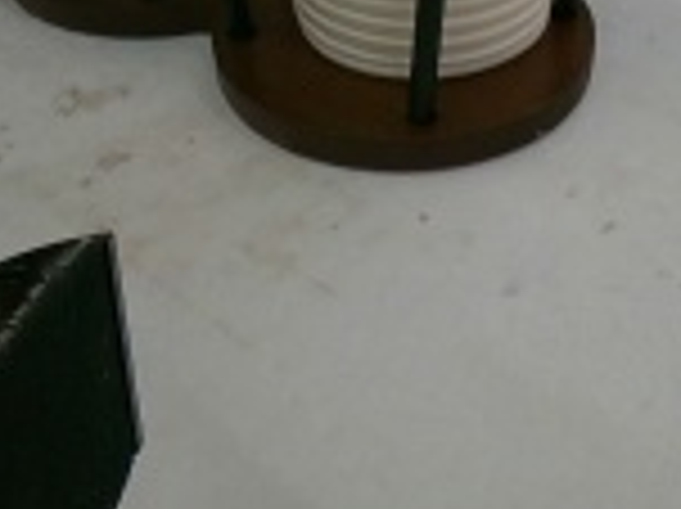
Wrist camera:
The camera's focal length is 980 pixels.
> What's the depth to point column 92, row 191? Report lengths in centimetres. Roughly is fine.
About 25 cm.
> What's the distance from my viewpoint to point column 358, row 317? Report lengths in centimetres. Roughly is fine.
About 22 cm.
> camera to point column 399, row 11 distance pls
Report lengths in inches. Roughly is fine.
About 10 in.
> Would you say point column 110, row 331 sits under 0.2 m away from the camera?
Yes.
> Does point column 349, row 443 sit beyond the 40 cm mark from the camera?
No.
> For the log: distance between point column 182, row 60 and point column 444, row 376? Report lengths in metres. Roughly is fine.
About 0.14 m.
